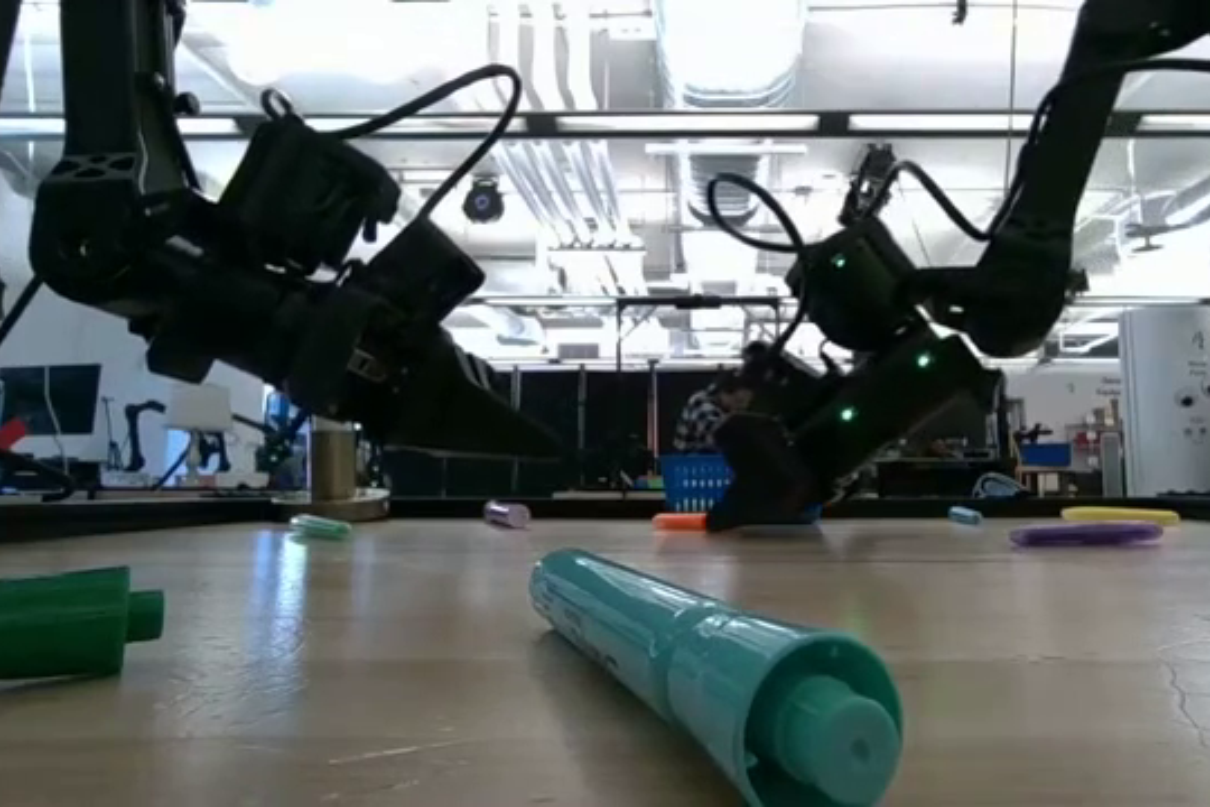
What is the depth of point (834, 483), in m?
0.474
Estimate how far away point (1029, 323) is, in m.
0.432
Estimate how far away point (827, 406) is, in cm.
47.9
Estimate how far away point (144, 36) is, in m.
0.399
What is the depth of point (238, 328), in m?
0.367
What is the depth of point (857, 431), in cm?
46.6
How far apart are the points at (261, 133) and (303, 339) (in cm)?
17.7
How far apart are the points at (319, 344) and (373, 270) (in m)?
0.091
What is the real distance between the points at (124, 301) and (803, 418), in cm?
38.5
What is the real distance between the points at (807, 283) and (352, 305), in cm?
28.6
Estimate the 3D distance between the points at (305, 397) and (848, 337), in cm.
32.2
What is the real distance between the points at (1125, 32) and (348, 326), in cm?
46.2
